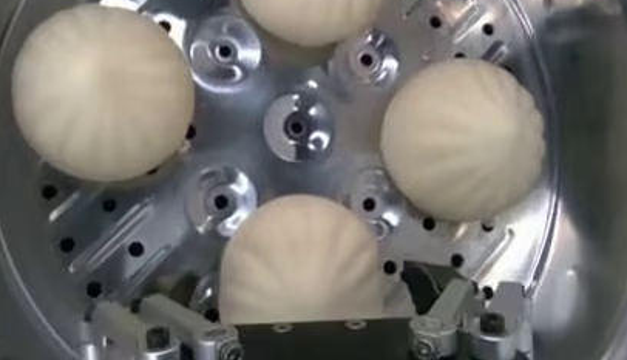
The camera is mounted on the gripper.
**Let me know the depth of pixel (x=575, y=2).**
9.5 inches, roughly.

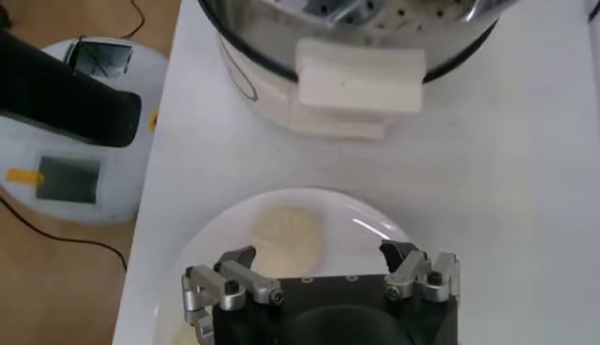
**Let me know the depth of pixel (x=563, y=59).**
17.5 inches, roughly.

